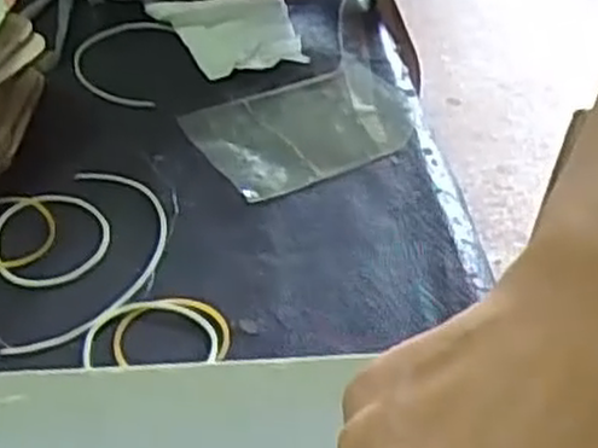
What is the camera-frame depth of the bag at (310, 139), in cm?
47.3
